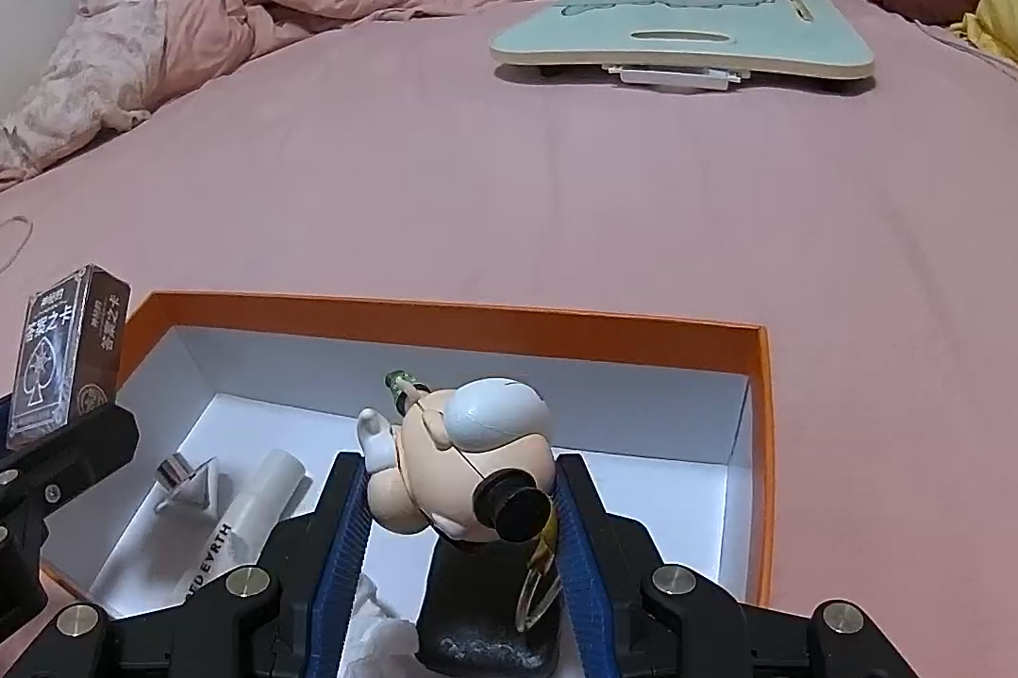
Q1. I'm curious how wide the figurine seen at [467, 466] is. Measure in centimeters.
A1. 3.7 centimeters

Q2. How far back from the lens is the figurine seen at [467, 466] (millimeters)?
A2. It's roughly 102 millimeters from the lens.

